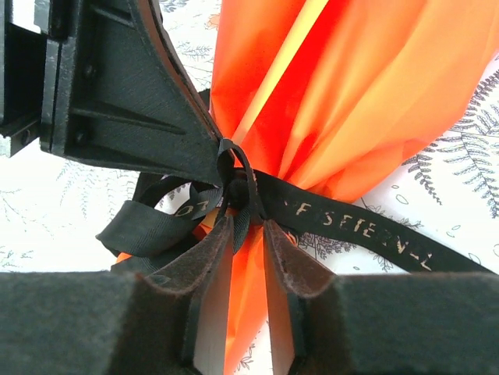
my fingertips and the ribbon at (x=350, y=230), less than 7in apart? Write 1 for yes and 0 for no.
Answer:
1
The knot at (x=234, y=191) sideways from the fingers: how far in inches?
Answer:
0.3 to the left
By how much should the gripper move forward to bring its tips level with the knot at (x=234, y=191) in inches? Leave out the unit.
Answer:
0.9
